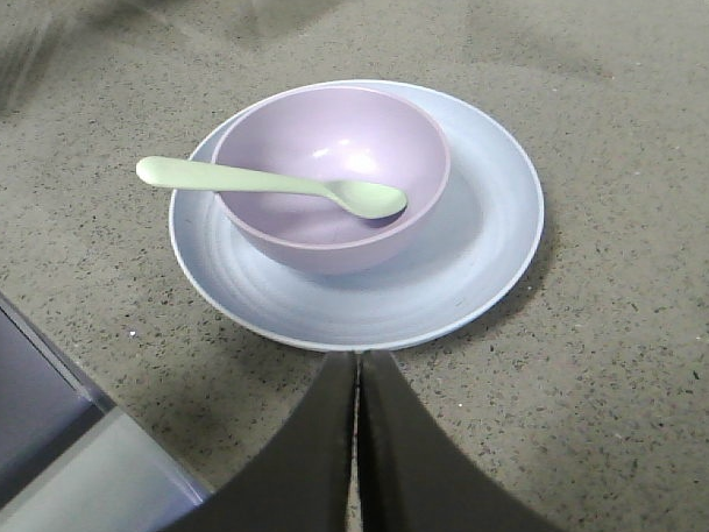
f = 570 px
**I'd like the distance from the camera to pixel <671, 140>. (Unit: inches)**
About 16.5in from the camera.

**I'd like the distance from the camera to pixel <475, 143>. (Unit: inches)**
About 15.5in from the camera.

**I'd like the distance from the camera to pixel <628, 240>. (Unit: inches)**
About 14.2in from the camera.

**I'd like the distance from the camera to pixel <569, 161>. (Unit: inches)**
About 16.0in from the camera.

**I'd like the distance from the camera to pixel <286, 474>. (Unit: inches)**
About 2.9in from the camera.

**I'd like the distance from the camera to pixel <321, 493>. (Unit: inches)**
About 2.7in from the camera.

